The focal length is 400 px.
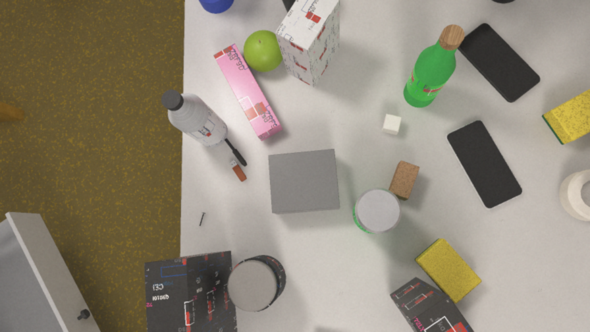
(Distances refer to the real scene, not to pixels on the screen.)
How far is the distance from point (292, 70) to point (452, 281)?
47.7cm

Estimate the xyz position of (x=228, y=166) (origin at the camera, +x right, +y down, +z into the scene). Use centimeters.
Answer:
(-13.2, 0.1, 78.6)

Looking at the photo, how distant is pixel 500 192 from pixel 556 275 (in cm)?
16.7

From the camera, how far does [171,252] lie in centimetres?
145.3

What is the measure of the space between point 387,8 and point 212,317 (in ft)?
2.167

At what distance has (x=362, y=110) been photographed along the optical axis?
0.776 m

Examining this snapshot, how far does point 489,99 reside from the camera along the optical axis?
75.3cm

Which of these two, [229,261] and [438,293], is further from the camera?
[229,261]

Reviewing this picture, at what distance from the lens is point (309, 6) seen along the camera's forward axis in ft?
2.104

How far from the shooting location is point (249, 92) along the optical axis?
76.5 cm

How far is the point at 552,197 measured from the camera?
2.339ft

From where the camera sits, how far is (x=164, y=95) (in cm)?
60.3

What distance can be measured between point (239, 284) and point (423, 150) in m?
0.413

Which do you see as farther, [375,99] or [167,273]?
[375,99]

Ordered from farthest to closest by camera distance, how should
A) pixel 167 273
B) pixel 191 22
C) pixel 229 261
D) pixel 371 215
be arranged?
1. pixel 191 22
2. pixel 229 261
3. pixel 371 215
4. pixel 167 273

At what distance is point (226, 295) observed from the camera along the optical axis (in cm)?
69.5

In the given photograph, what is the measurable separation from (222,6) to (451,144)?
534mm

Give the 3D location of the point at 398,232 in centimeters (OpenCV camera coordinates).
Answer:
(18.9, 12.1, 73.1)

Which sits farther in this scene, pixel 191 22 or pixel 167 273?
pixel 191 22

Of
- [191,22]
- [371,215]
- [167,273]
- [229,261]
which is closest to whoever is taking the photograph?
[167,273]

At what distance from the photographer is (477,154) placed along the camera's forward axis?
2.399 ft

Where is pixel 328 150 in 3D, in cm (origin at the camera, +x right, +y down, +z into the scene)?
(5.9, -2.7, 70.8)

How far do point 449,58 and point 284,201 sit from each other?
1.146ft
